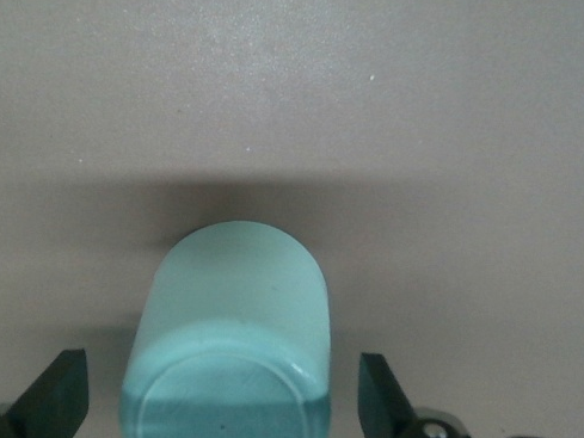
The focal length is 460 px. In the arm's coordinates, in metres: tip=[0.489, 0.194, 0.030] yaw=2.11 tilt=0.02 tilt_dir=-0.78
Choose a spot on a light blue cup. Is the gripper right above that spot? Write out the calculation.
Light blue cup: pixel (231, 369)
Spot straight below the gripper: (228, 364)
Error right in the image ≈ 0.004 m
Error up in the image ≈ 0.023 m
Image right, in the arm's axes = (cos(yaw), sin(yaw)) = (cos(2.11), sin(2.11)) = (-0.513, 0.858)
Image up, in the arm's axes = (-sin(yaw), cos(yaw)) = (-0.858, -0.513)
Move = error right × image right + error up × image up = 0.004 × (-0.513, 0.858) + 0.023 × (-0.858, -0.513) = (-0.022, -0.008) m
New position = tip + move = (0.489, 0.194) + (-0.022, -0.008) = (0.467, 0.186) m
Length of the move = √((-0.022)² + (-0.008)²) = 0.023 m
Lined up (within 0.02 m)? 0.023 ≥ 0.02, so no
